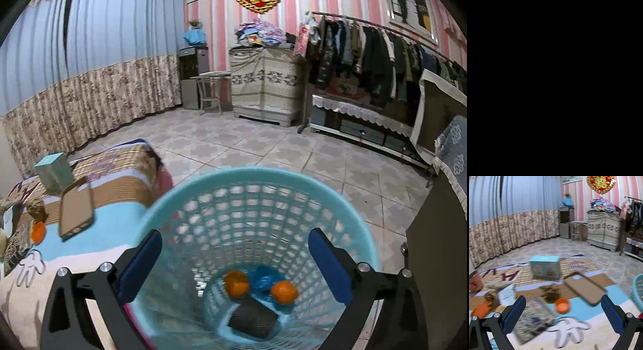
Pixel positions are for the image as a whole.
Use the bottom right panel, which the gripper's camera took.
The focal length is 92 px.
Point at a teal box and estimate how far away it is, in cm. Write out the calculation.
Position in the image: (545, 268)
Edges: (544, 278), (545, 255)
Span in pixels = √((545 − 544)² + (278 − 255)²) = 23 px
Physical span ≈ 8.3 cm
Depth = focal length × physical span ÷ span in pixels = 92 × 8.3 ÷ 23 = 33.2 cm
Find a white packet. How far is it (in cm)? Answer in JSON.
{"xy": [507, 294], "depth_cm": 22.6}
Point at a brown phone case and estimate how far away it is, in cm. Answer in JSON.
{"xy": [585, 290], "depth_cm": 27.2}
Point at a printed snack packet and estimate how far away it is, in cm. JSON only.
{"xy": [533, 318], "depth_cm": 19.2}
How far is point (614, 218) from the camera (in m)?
1.448
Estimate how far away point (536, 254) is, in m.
1.762
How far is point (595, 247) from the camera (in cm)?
203.1
